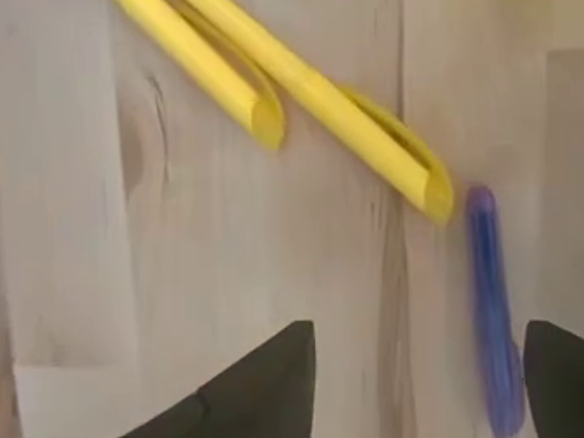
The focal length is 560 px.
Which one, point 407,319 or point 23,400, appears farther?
point 23,400

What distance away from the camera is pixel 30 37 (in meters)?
0.192

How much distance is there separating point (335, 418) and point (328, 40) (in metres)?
0.130

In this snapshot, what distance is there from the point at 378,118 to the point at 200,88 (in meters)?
0.058

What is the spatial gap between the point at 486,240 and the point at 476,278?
0.014 meters

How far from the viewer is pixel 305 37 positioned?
0.181 m

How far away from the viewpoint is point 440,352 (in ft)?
0.624

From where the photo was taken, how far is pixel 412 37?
0.177 m

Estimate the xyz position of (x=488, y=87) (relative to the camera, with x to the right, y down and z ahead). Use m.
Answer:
(0.064, -0.043, 0.176)

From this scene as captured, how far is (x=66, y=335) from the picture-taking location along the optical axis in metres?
0.206

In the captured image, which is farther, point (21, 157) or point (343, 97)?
point (21, 157)

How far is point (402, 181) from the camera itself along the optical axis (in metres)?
0.175

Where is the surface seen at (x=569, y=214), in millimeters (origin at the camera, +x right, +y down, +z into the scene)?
(94, -2, 178)

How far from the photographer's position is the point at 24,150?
0.198 meters

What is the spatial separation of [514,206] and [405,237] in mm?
38

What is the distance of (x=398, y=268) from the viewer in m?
0.188

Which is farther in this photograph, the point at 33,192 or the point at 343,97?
the point at 33,192

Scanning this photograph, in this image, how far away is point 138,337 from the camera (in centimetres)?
20.3

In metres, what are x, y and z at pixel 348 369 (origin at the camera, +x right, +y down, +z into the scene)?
(0.021, 0.054, 0.195)

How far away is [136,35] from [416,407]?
0.157m
